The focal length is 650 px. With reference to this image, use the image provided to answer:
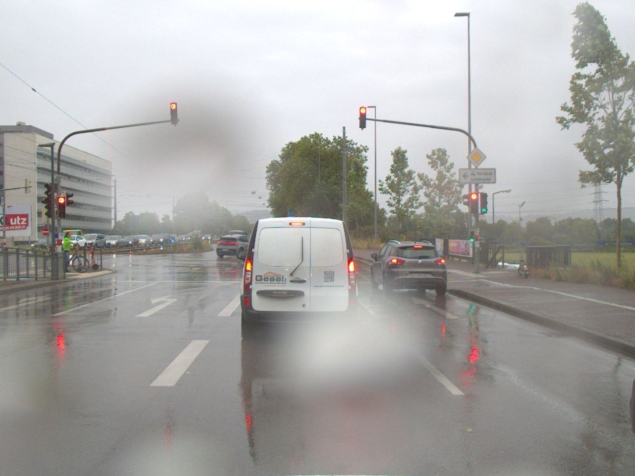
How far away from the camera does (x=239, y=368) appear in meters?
9.14

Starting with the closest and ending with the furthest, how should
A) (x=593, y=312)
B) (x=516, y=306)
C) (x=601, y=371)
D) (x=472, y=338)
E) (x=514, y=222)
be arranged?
(x=601, y=371) → (x=472, y=338) → (x=593, y=312) → (x=516, y=306) → (x=514, y=222)

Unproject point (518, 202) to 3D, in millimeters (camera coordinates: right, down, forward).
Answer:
(8208, -1399, 26497)

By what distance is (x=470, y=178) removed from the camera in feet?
87.7

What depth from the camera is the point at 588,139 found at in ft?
71.7

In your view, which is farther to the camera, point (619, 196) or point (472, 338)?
point (619, 196)

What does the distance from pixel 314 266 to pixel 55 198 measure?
1671 cm

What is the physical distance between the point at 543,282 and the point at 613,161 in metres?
4.49

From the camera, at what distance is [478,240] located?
26839mm

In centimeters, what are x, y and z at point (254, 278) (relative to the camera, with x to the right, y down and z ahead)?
(-90, 56, 933)

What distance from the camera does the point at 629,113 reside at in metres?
20.7

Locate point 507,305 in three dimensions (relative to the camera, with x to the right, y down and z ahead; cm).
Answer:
(419, 142, 1431)

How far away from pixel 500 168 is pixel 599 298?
41.9 feet

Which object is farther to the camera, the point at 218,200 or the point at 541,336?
the point at 541,336

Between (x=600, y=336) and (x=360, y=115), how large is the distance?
700 inches

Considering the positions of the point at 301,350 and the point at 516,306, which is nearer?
the point at 301,350

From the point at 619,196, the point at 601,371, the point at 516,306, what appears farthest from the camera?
the point at 619,196

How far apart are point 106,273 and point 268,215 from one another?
19324 mm

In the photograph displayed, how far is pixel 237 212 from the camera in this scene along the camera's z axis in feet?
30.9

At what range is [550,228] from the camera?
2618cm

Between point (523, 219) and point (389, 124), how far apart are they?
261 inches

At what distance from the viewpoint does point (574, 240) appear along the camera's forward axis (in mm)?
25874

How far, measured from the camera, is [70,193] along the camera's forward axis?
26.5 m
